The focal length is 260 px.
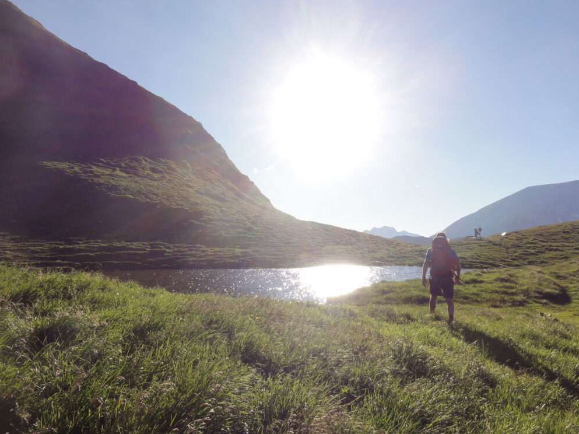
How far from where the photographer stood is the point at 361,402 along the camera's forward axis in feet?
10.3

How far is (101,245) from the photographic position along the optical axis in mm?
35560

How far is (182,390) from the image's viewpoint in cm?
235

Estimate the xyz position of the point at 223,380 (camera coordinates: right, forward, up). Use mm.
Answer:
(-688, 2669, -1703)

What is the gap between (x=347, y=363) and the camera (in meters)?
3.94

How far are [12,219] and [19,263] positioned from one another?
19.7 meters

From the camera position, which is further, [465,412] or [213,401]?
[465,412]

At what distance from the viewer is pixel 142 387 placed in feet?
7.89

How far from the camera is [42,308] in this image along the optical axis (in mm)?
4197

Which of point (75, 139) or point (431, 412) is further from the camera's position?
point (75, 139)

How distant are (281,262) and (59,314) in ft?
126

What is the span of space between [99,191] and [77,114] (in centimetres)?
4786

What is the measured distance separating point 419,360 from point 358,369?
4.40 feet

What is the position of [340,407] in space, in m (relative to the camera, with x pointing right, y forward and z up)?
(0.56, 2.78, -2.11)

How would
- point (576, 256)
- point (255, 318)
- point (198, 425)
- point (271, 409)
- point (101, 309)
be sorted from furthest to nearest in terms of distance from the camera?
point (576, 256) → point (255, 318) → point (101, 309) → point (271, 409) → point (198, 425)

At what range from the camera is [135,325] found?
12.7ft

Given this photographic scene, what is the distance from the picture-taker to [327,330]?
5800 mm

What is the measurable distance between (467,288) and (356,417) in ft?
67.6

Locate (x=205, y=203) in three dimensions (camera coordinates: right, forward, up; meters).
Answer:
(-21.48, 66.87, 3.36)

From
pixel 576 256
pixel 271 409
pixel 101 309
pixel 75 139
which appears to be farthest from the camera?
pixel 75 139

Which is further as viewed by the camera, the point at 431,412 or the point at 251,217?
the point at 251,217

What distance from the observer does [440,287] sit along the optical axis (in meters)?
9.44

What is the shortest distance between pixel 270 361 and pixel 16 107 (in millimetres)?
103159
